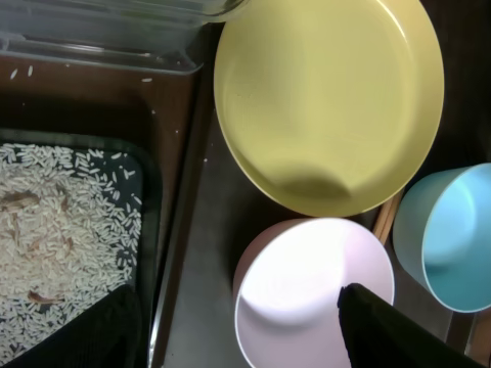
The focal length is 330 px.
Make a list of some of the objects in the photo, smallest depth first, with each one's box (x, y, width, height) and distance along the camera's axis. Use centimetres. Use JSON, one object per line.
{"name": "yellow plate", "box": [215, 0, 229, 217], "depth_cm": 25.7}
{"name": "pink cup", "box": [233, 219, 162, 149], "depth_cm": 26.5}

